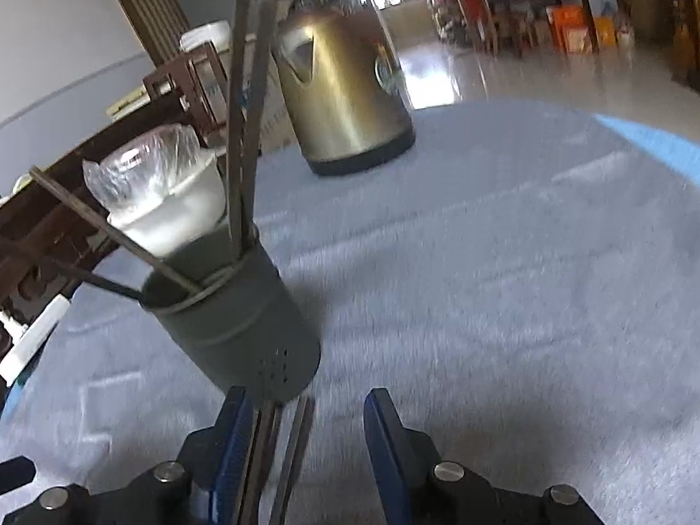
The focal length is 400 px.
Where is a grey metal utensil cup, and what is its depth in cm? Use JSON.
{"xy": [242, 328], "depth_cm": 21.2}
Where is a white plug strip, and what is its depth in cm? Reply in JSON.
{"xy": [18, 357], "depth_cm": 42.4}
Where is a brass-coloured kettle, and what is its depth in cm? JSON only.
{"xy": [349, 118], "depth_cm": 43.5}
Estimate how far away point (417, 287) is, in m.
0.29
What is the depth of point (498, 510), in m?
0.06
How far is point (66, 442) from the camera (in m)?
0.31
